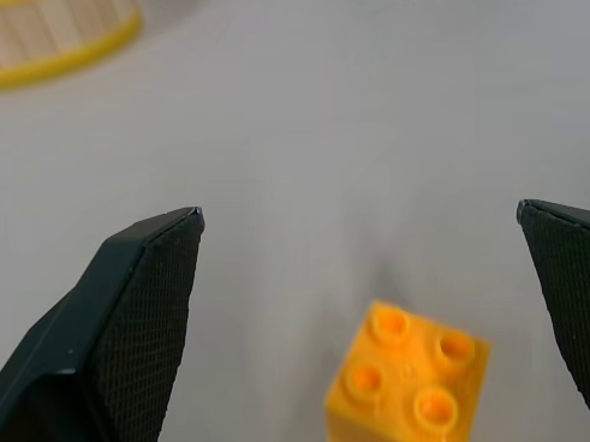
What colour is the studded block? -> Orange-yellow
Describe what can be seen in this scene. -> Two dark gripper fingers with textured inner faces reach in from the left and right over a plain, pale grey surface. An orange-yellow block with four round studs on top is near the bottom edge. Part of a light-coloured, striped object with a yellow rim shows in the top left corner.
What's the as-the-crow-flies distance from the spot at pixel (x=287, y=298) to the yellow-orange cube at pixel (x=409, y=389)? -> around 63 mm
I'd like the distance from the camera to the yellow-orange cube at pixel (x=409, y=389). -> around 115 mm
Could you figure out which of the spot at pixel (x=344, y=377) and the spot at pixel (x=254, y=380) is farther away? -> the spot at pixel (x=254, y=380)
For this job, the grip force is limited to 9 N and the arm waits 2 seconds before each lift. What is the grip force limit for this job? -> The grip force limit is 9 N.
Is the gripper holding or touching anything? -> No, the gripper is open and does not appear to be holding or touching anything.
